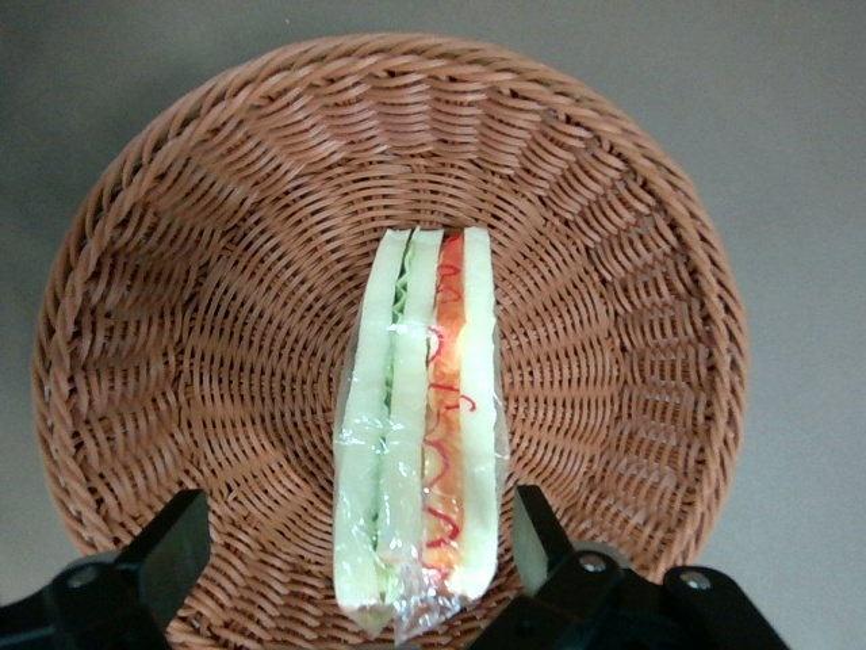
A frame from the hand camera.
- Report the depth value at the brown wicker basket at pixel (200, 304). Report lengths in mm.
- 239 millimeters.
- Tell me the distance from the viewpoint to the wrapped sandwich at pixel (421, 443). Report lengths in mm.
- 170 millimeters.
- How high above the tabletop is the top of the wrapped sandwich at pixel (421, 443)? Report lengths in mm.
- 120 millimeters.
